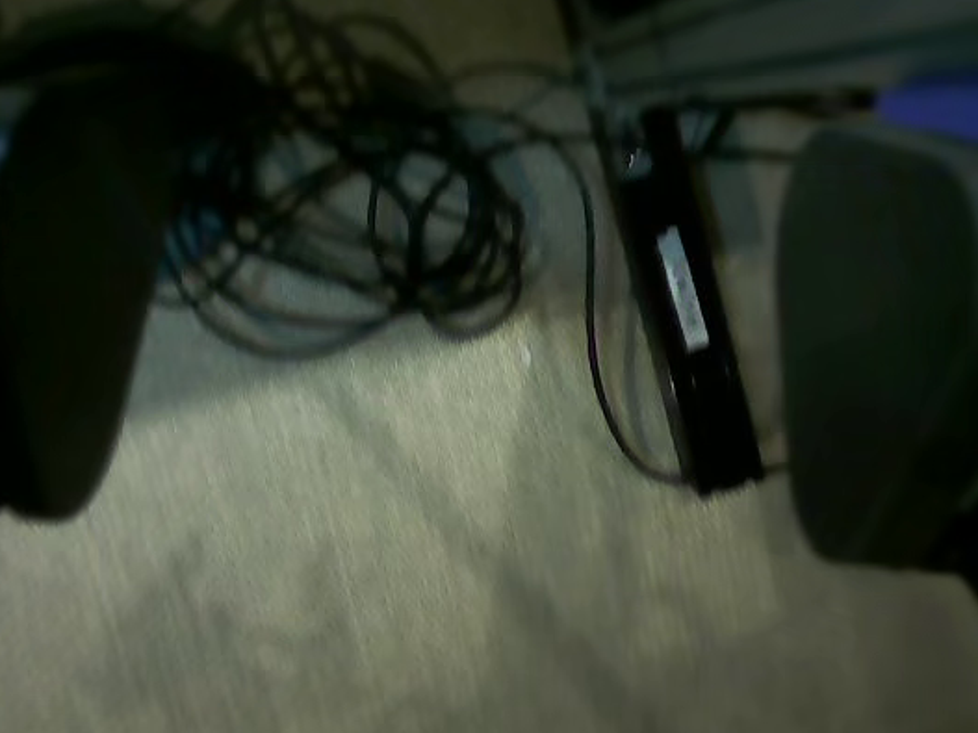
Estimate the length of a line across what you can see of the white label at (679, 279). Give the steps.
True size ≈ 11.2 cm
Edges: (667, 230), (698, 350)
Size in pixels = √((698 − 667)² + (350 − 230)²) = 124 px
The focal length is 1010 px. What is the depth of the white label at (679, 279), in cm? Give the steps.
Distance = focal length × true size / size in pixels = 1010 × 11.2 / 124 = 91.2 cm
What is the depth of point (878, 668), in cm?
107.0
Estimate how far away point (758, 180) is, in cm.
95.4
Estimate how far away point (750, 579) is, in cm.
102.9
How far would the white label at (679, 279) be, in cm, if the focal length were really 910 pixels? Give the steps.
Distance = focal length × true size / size in pixels = 910 × 11.2 / 124 = 82.2 cm
